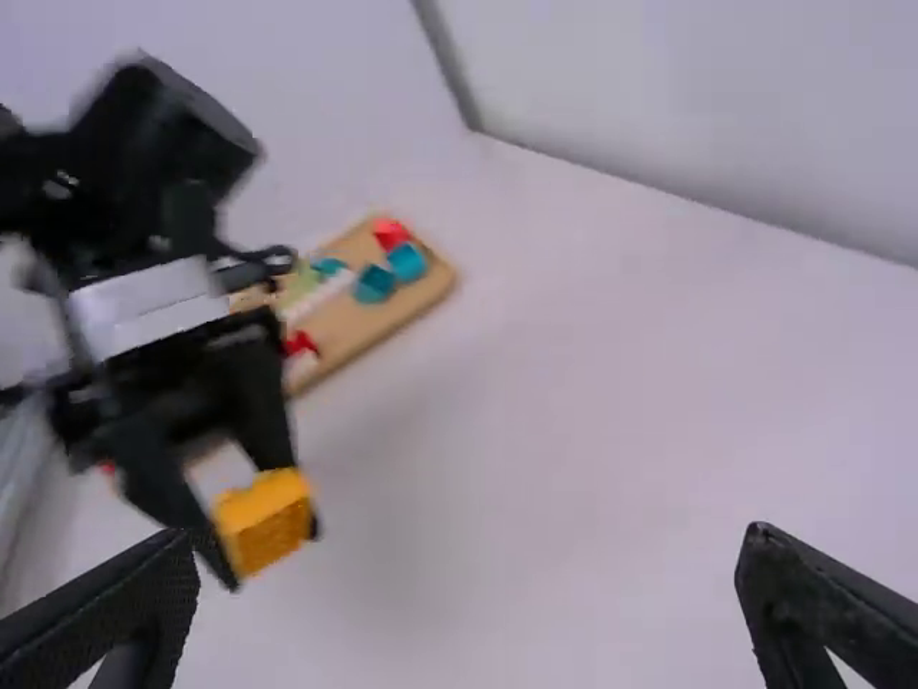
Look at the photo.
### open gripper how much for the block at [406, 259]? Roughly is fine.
Roughly 37 mm.

